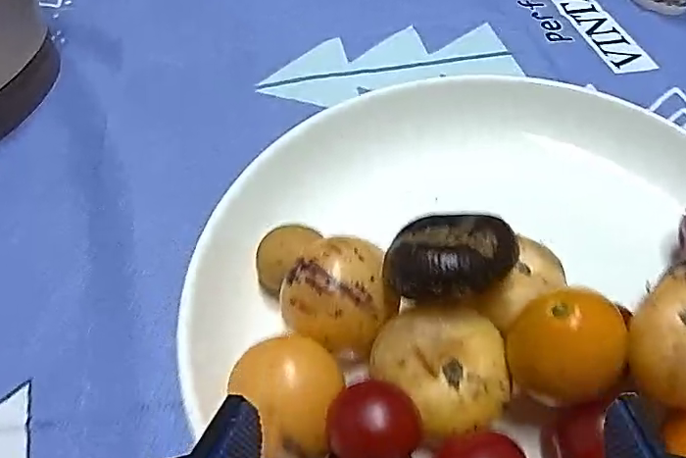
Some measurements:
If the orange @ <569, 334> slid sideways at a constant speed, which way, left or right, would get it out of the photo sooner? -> right
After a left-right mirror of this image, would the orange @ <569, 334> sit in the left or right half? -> left
